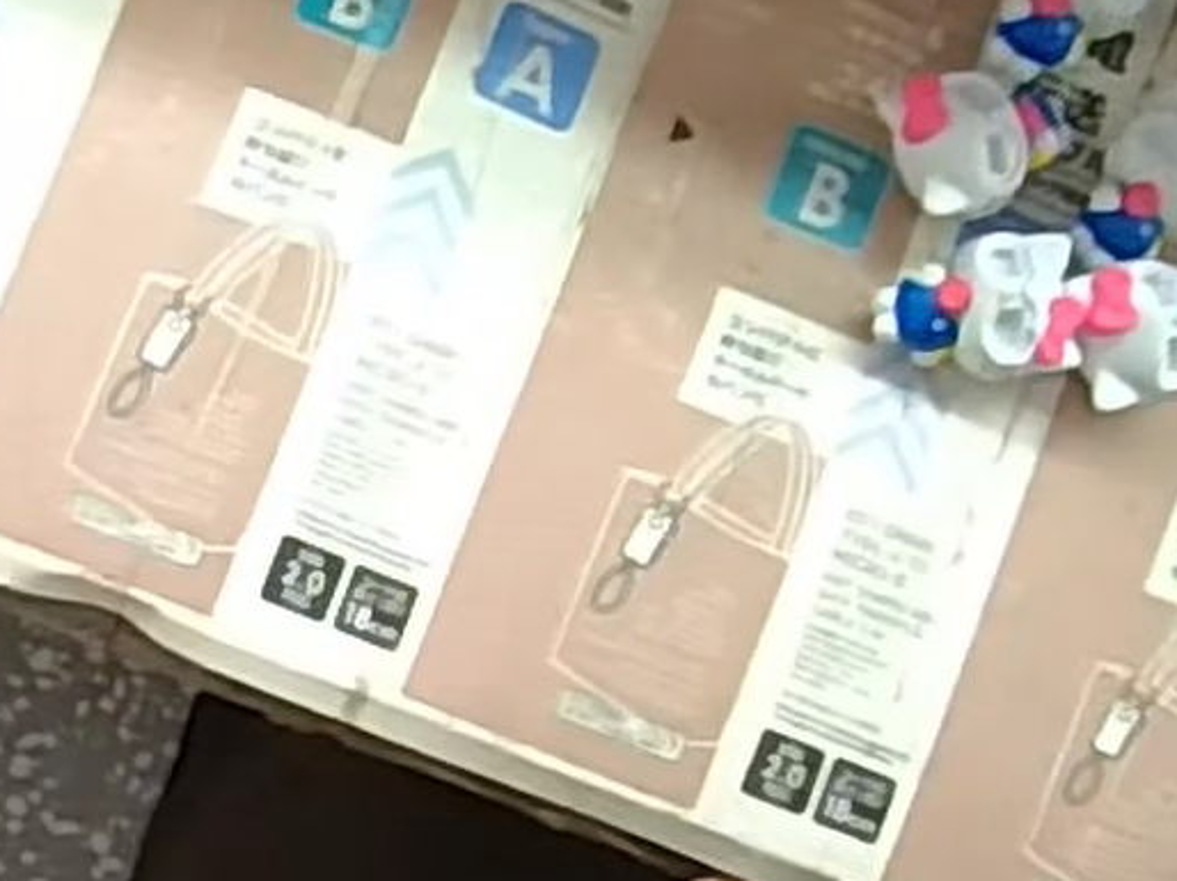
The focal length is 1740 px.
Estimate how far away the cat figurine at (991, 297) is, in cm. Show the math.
Opposite edges: (873, 300), (1088, 300)
True span: about 3.9 cm
Span in the image = 1088 - 873 = 215 px
Distance = focal length * true span / span in the image = 1740 * 3.9 / 215 = 31.6 cm
